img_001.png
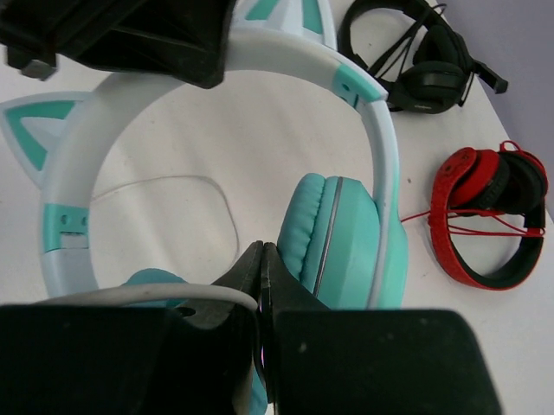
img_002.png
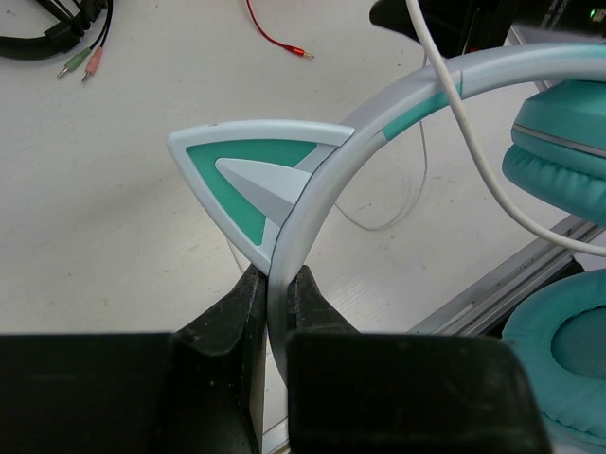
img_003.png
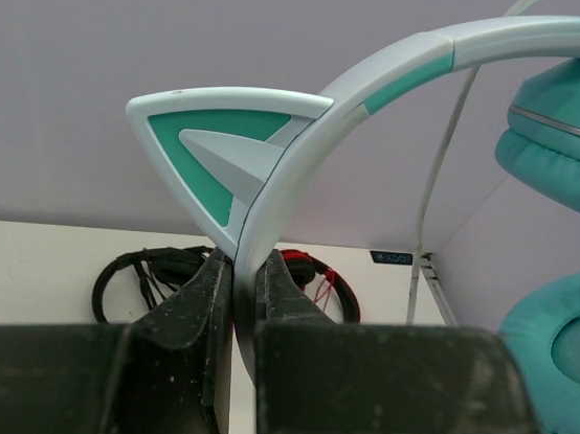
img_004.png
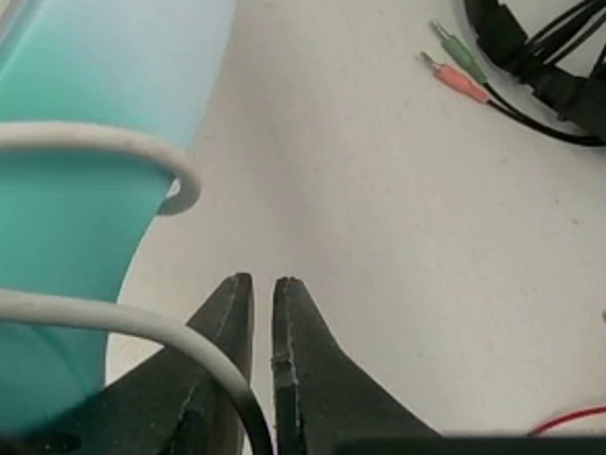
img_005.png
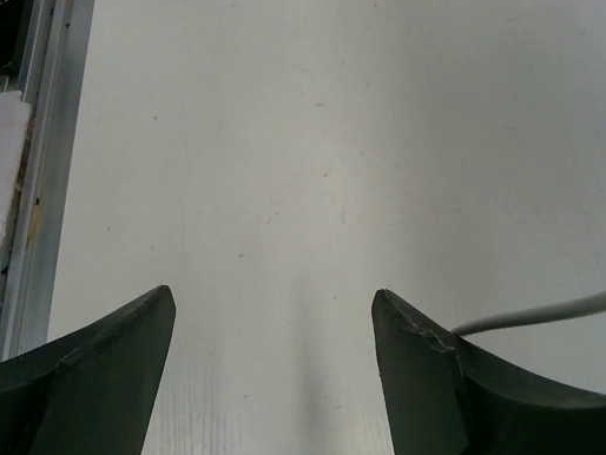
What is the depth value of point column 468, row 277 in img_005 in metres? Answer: about 0.32 m
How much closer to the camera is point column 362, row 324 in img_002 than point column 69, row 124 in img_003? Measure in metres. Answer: 0.13 m
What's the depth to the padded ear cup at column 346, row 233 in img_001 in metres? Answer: about 0.14 m
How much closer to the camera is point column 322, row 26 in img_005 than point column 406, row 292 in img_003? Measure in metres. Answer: 0.43 m
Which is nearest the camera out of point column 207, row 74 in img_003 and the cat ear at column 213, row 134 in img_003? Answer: the cat ear at column 213, row 134 in img_003
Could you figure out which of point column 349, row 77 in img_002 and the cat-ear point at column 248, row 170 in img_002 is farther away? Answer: point column 349, row 77 in img_002
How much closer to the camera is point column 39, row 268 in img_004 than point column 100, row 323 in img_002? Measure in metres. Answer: 0.28 m
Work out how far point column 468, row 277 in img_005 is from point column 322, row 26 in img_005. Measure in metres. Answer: about 0.26 m
